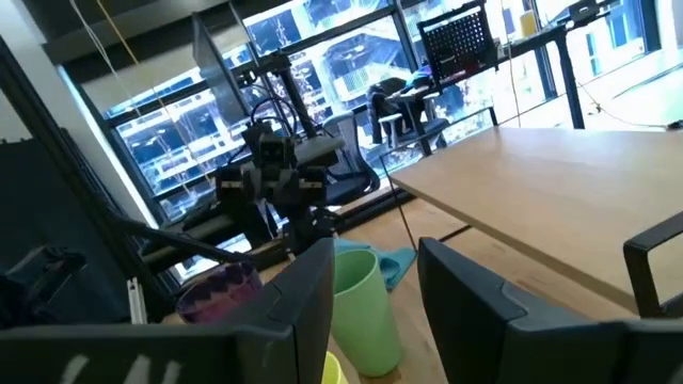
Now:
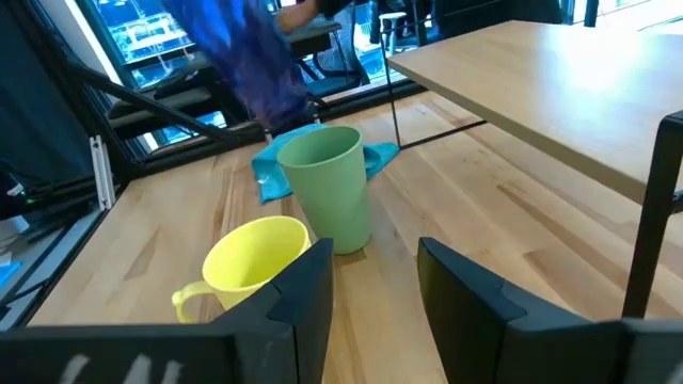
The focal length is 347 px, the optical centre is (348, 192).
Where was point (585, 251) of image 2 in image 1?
hidden
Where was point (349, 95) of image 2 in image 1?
[360, 204]
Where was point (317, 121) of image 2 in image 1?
[335, 234]
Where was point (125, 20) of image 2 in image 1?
[153, 157]
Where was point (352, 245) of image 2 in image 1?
[386, 366]
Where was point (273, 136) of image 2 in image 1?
[296, 254]
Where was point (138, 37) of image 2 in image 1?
[164, 169]
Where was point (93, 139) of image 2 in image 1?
[130, 281]
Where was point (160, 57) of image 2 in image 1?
[185, 185]
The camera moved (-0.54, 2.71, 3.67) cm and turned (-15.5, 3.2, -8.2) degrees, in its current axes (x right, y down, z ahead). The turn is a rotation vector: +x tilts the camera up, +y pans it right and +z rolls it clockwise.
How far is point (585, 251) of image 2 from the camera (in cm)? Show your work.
In image 1: hidden, so can't triangulate
Estimated depth ~ 31.6 cm
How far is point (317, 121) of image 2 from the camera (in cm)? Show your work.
In image 1: (335, 234)
Lens distortion: small
With the camera's turn undone = (335, 234) rotated by (15.5, -3.2, 8.2) degrees = (316, 136)
Parallax in y = 136 - 121 = 15 px
Pixels from centre = 136 - 192 = -56 px
Depth = (focal length * move down - pixels from centre * move ahead) / parallax = (347 * 2.71 - (-56) * 3.67) / 15 = (940.37 - (-205.52)) / 15 = 1145.89 / 15 = 76.4 cm
